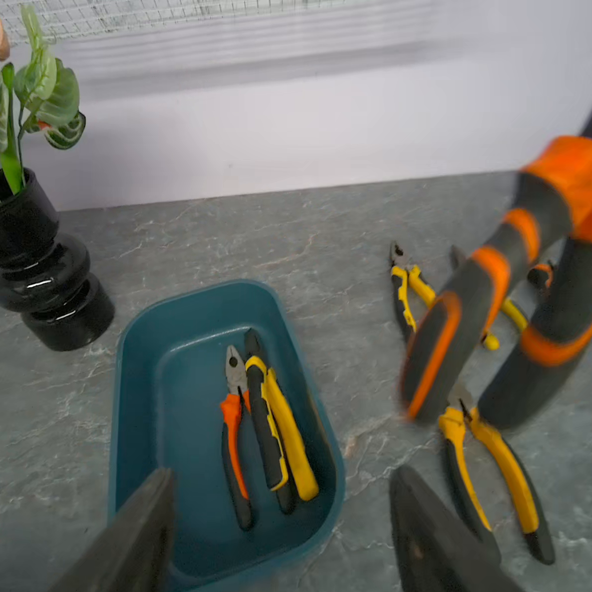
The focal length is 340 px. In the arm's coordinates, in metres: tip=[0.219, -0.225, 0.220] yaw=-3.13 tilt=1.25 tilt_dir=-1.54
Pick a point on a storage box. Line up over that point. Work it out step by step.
Storage box: pixel (186, 415)
Spot straight below the gripper: (293, 587)
Error right in the image ≈ -0.104 m
Error up in the image ≈ 0.129 m
Image right, in the arm's axes = (cos(yaw), sin(yaw)) = (cos(-3.13), sin(-3.13)) = (-1.000, -0.012)
Image up, in the arm's axes = (-sin(yaw), cos(yaw)) = (0.012, -1.000)
Move = error right × image right + error up × image up = -0.104 × (-1.000, -0.012) + 0.129 × (0.012, -1.000) = (0.106, -0.128) m
Target = tip + move = (0.219, -0.225) + (0.106, -0.128) = (0.325, -0.353) m
Distance to move = √(0.106² + (-0.128)²) = 0.166 m
Lined up before the move (within 0.02 m)? 0.166 ≥ 0.02, so no
